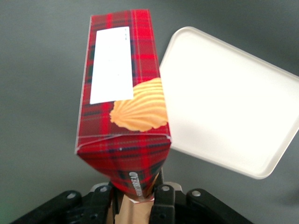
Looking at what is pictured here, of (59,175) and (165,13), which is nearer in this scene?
(165,13)

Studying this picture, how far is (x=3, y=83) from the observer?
401 millimetres

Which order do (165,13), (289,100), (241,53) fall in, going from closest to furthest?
1. (165,13)
2. (241,53)
3. (289,100)

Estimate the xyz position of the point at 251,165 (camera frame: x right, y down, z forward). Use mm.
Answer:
(264, 135, 473)

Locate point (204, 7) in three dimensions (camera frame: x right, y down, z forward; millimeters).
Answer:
(115, -227, 382)

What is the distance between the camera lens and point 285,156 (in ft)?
1.547

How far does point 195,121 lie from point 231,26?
225 mm

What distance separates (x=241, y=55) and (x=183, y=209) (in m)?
0.404

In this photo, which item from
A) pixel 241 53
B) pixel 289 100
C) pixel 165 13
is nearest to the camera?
pixel 165 13

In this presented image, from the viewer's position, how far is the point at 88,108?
7.6 cm

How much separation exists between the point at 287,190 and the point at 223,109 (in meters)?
0.305

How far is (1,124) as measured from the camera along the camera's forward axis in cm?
42.3

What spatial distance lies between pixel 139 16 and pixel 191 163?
1.374 feet

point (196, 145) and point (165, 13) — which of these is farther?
point (196, 145)

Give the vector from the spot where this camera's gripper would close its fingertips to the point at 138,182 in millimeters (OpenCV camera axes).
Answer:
(6, -16, -67)

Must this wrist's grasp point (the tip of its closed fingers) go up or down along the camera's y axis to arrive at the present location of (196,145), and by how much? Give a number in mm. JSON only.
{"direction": "down", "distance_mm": 26}

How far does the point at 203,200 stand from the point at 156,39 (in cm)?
36.2

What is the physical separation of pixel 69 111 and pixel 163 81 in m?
0.230

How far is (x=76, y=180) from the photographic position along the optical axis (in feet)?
1.531

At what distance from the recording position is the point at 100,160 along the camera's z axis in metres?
0.073

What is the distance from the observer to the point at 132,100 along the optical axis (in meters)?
0.076

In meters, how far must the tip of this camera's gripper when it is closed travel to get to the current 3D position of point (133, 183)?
0.069

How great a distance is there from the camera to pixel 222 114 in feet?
1.439

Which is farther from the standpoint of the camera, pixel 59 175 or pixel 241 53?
pixel 59 175

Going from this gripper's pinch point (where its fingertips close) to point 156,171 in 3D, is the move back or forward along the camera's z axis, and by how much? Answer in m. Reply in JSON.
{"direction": "back", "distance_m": 0.071}

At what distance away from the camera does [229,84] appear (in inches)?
16.64

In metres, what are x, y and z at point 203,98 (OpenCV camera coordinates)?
(0.124, -0.038, 0.427)
